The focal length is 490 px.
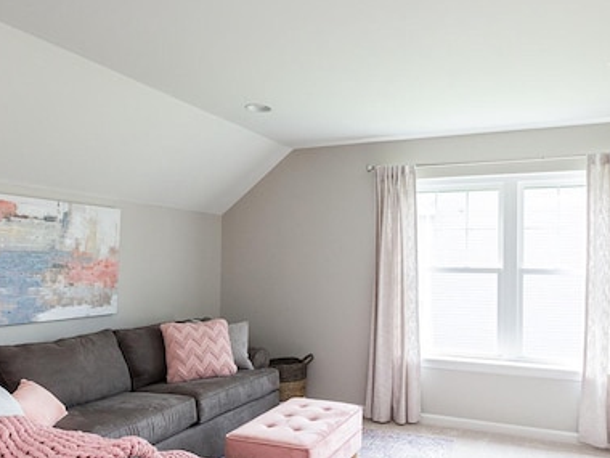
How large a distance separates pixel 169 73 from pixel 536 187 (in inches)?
111

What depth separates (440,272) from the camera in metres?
4.15

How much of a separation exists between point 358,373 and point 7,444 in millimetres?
3283

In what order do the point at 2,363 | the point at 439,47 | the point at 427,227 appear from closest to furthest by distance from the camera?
the point at 439,47
the point at 2,363
the point at 427,227

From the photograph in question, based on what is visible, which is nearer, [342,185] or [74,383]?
[74,383]

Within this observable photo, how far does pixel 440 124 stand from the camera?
3773 mm

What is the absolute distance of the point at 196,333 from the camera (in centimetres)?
393

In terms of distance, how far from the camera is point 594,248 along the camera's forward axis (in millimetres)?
3376

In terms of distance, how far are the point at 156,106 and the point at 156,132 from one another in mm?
272

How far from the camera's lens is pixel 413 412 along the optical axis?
155 inches

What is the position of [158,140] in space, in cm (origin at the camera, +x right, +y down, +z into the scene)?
(-105, -64, 380)

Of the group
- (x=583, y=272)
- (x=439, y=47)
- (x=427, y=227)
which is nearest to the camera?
(x=439, y=47)

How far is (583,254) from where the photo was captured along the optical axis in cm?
356

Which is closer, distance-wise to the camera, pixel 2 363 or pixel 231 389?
pixel 2 363

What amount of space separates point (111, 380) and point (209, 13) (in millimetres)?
2459

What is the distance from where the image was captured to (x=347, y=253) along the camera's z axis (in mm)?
4433

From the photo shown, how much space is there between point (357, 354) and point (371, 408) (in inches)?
19.3

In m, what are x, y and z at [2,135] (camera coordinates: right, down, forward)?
(-1.73, -0.53, 3.12)

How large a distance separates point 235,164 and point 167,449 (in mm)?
2494

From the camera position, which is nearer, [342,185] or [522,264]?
[522,264]

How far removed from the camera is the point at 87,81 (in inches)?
119

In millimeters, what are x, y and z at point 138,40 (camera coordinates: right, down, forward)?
(-792, -911, 2568)

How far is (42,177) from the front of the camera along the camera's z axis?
142 inches
